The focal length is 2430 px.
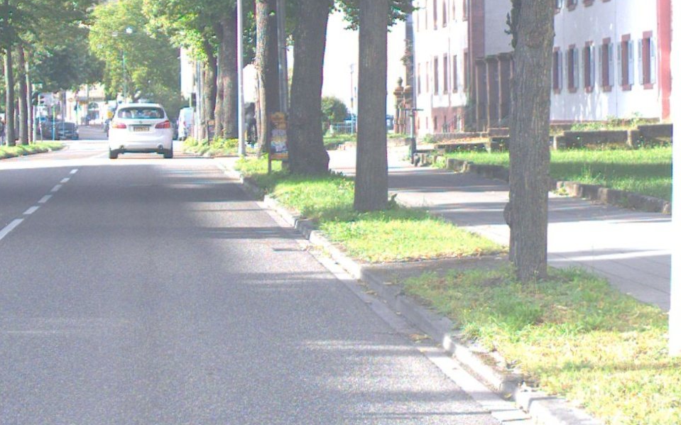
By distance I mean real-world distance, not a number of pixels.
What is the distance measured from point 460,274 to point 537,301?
9.20 feet

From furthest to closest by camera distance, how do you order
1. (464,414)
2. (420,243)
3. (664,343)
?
(420,243), (664,343), (464,414)

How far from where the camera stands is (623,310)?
51.0 ft

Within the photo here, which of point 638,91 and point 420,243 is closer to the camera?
point 420,243

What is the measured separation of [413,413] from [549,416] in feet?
2.19

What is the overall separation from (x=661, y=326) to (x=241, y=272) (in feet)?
24.3

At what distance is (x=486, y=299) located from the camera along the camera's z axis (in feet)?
56.0

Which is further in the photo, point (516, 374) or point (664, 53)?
point (664, 53)

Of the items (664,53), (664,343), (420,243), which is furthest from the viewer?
(664,53)

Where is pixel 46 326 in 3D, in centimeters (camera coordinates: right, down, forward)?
(-198, 76, 1633)

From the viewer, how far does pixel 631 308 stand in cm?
1547

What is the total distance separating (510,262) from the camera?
20888mm

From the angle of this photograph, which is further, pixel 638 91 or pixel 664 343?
pixel 638 91

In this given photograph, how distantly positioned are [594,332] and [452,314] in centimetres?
200

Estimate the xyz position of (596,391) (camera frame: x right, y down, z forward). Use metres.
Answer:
(1.23, 0.85, 11.75)

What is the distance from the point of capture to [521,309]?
630 inches

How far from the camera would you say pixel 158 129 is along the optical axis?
219ft

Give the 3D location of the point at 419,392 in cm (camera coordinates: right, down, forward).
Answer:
(42, 94, 1294)

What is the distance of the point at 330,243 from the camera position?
2577 cm

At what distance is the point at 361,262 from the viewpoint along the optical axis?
23.1m

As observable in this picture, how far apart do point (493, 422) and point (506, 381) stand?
1812mm

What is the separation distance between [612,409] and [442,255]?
10458 millimetres

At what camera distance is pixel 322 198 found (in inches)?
1292
